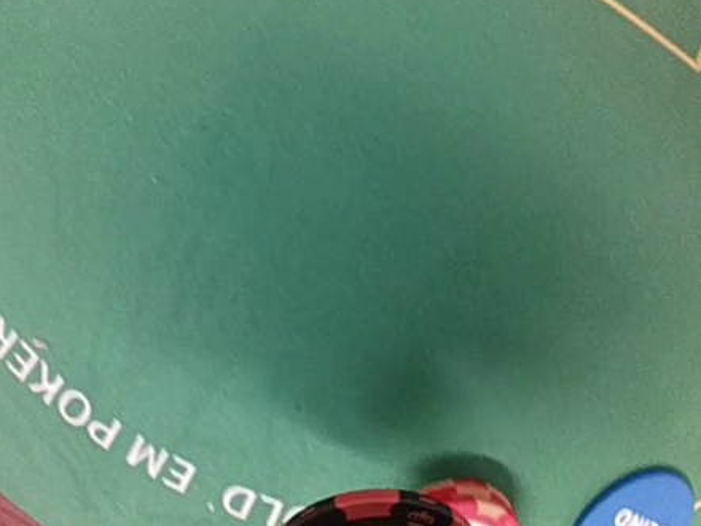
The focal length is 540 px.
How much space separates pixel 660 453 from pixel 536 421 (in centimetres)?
4.9

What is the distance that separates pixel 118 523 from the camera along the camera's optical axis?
0.458 feet

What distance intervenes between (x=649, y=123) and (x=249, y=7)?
0.347 feet

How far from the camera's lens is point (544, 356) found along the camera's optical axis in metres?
0.136

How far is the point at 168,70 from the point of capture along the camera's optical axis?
0.118 meters

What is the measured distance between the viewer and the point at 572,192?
12.8cm

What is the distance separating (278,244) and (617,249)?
0.088 metres

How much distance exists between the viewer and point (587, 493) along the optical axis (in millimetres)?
145

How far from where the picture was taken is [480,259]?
13.0 cm

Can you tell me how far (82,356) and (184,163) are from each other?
0.190 ft

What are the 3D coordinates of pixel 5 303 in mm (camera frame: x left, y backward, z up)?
(94, -126, -10)

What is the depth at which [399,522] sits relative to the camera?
0.267ft

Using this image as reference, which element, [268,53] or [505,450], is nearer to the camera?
[268,53]

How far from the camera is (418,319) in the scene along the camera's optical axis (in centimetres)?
13.2

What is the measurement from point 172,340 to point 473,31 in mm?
106

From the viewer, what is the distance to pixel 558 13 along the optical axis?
120 millimetres

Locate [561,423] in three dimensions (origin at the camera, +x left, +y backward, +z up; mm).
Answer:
(-59, -140, -45)

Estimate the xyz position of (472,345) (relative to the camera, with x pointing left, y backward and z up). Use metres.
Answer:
(-0.031, -0.134, -0.021)

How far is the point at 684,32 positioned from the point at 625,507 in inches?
5.62

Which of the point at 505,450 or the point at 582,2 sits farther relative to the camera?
the point at 505,450
